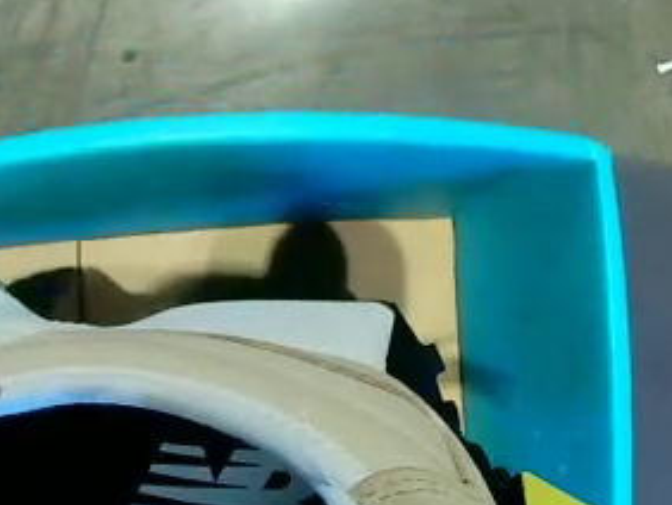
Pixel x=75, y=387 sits 84 mm from the camera.
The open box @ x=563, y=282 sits 169 mm from the camera.
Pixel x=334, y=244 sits 269 mm from the camera.
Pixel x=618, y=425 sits 139 mm from the camera.
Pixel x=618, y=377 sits 140 mm from the camera.
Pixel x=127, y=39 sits 1050 mm from the camera.
